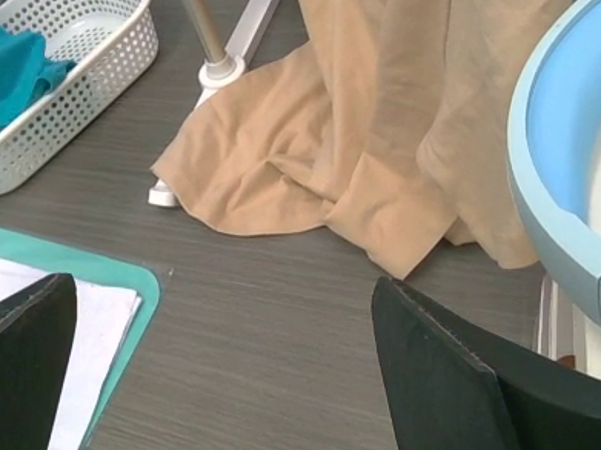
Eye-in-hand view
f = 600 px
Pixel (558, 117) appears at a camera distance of 21 centimetres.
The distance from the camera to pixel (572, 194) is 20 centimetres.
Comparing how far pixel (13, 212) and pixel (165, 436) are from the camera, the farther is pixel (13, 212).
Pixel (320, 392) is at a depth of 47 centimetres.
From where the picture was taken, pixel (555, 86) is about 22 centimetres away.
